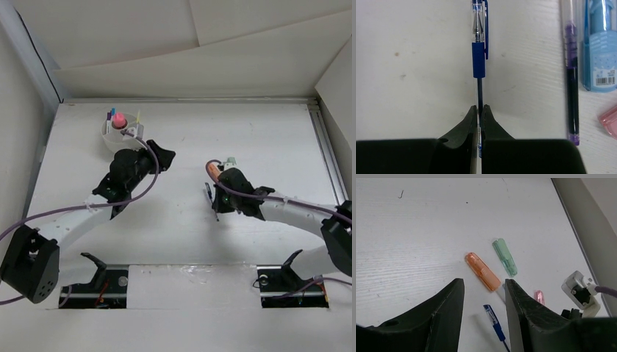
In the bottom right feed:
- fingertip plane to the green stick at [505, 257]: 0.201 meters.
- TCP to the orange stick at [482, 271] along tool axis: 0.148 meters.
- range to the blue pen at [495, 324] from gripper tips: 0.252 meters.
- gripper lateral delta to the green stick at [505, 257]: 0.034 meters right.
